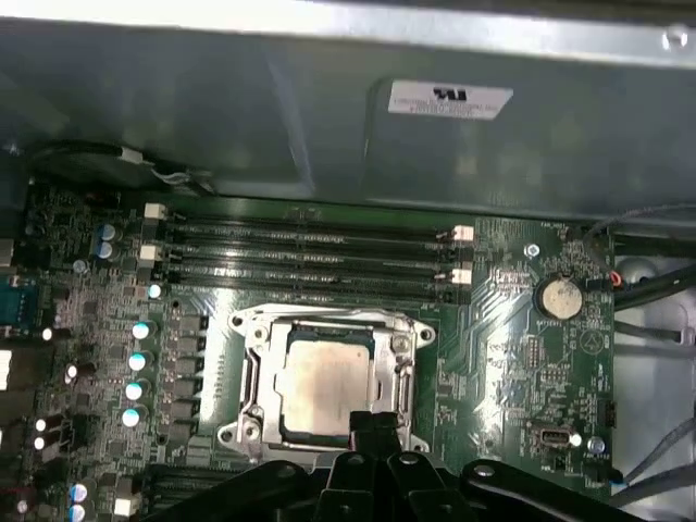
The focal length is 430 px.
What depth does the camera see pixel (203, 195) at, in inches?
About 8.7 inches.
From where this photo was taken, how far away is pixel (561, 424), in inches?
About 8.4 inches.
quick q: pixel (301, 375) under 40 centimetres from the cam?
Yes.
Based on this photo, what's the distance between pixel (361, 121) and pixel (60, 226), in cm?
About 17.7 centimetres.
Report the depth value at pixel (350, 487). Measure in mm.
About 100 millimetres.
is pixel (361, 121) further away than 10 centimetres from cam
Yes.
